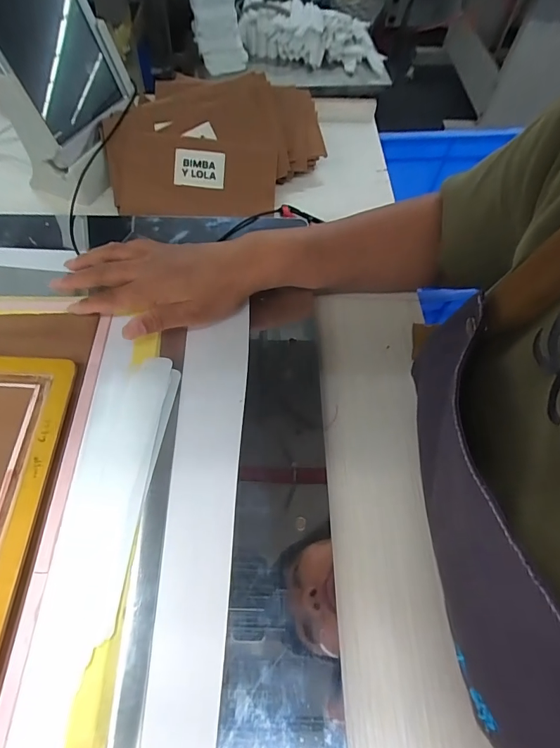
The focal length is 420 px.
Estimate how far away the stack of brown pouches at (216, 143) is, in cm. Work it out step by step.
Endpoints: (106, 156), (322, 138)
Actual span ≈ 27.6 cm
Span in pixels = sqrt((322 - 106)^2 + (156 - 138)^2) = 217 px
Distance from the camera = focal length * actual span / span in pixels = 420 * 27.6 / 217 = 53.4 cm
